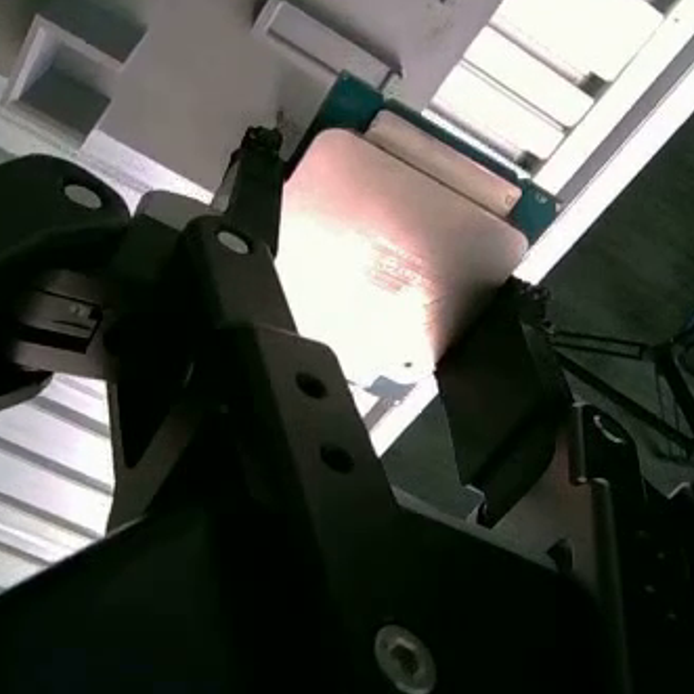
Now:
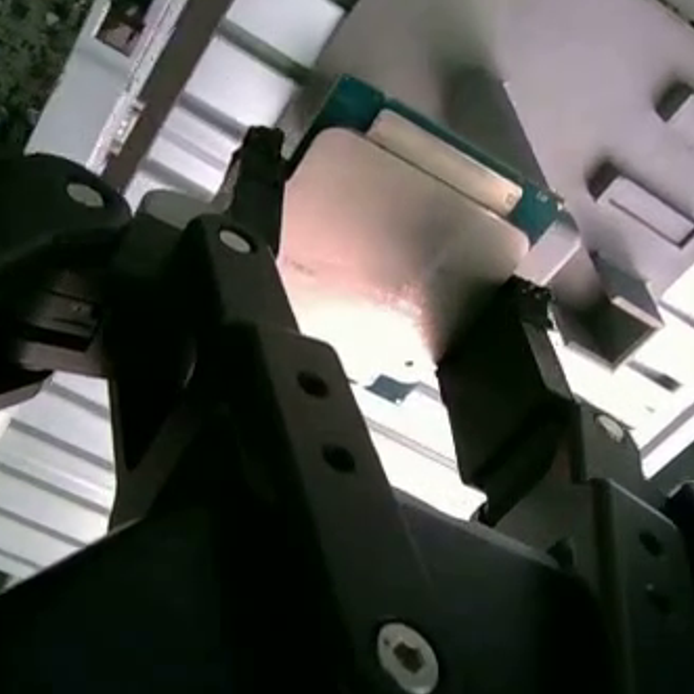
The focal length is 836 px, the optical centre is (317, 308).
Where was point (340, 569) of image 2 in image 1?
on the gripper
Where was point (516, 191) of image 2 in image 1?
moved
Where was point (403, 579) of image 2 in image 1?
on the gripper
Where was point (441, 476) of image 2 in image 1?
hidden
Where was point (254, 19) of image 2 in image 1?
out of view
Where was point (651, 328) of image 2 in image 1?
hidden
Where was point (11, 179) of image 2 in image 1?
on the gripper
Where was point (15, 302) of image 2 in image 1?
on the gripper
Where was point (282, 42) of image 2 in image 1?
out of view
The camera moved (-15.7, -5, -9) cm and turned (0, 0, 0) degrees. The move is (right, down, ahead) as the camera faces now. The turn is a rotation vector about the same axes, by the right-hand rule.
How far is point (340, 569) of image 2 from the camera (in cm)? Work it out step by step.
Same point in image 1: it moves with the camera, so can't triangulate
Depth by eye ≈ 6.6 cm
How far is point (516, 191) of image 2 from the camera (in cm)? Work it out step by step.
Same point in image 1: it moved, so can't triangulate
Depth by eye ≈ 14.2 cm
